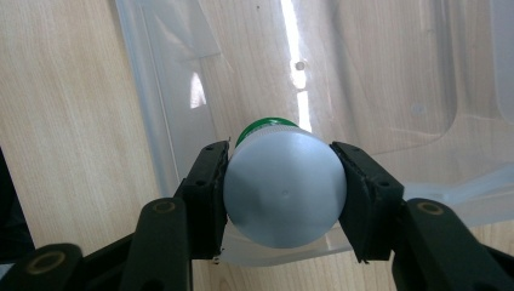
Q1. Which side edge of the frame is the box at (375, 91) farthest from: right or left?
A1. Left.

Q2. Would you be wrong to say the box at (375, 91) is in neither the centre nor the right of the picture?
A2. Yes.

